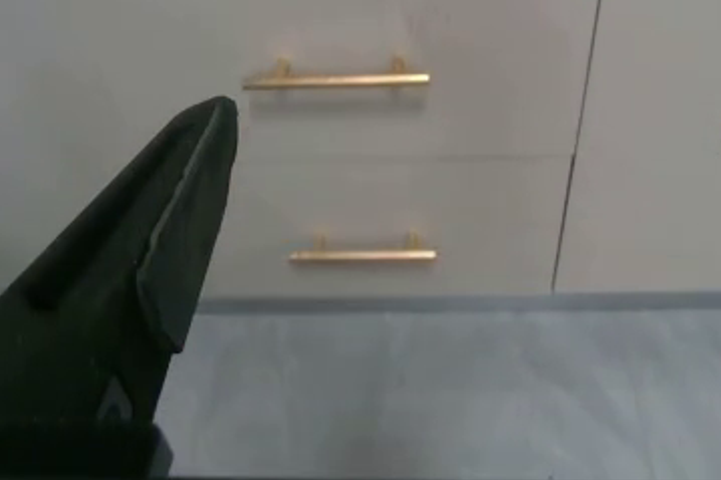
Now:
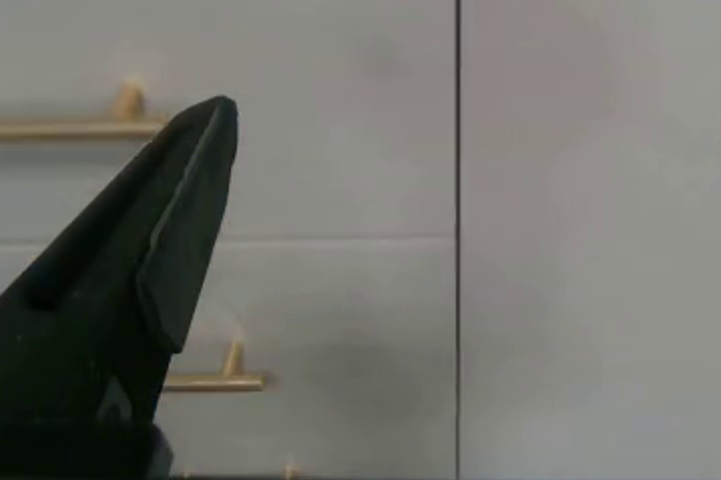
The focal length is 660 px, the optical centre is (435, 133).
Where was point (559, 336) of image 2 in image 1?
[675, 62]
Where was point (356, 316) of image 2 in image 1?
[513, 24]
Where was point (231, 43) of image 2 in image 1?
out of view
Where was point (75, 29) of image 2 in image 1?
out of view
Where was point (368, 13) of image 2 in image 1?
out of view
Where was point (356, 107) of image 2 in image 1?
out of view
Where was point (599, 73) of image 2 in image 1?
out of view
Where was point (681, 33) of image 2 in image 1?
out of view
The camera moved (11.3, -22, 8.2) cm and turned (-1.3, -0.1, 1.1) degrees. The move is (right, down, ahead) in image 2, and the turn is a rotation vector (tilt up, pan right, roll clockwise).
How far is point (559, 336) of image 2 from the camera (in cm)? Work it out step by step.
In image 1: (675, 62)
Lens distortion: small
Without the rotation = (675, 62) rotated by (1.3, 0.1, -1.1) degrees = (675, 42)
Shift in y = 42 - 336 = -294 px
Pixels from centre = 42 - 133 = -91 px
Depth = (focal length · move down - pixels from centre · move ahead) / shift = (660 · (-22) - (-91) · 8.2) / (-294) = (-14520 - (-746.2)) / (-294) = -13773.8 / (-294) = 46.8 cm
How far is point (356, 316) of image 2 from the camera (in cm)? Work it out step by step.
In image 1: (513, 24)
Lens distortion: small
Without the rotation = (513, 24) rotated by (1.3, 0.1, -1.1) degrees = (512, 7)
Shift in y = 7 - 316 = -309 px
Pixels from centre = 7 - 133 = -126 px
Depth = (focal length · move down - pixels from centre · move ahead) / shift = (660 · (-22) - (-126) · 8.2) / (-309) = (-14520 - (-1033.2)) / (-309) = -13486.8 / (-309) = 43.6 cm
